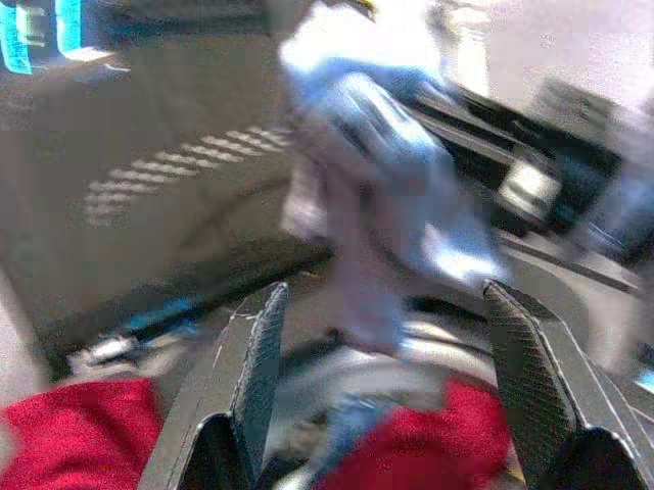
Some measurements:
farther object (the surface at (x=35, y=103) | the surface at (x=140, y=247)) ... The surface at (x=140, y=247).
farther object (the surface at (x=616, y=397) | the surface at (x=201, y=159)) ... The surface at (x=201, y=159).
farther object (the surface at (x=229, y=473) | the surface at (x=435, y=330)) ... The surface at (x=435, y=330).
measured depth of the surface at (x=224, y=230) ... 41.3 centimetres.
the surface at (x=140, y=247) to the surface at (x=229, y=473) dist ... 34.1 centimetres.
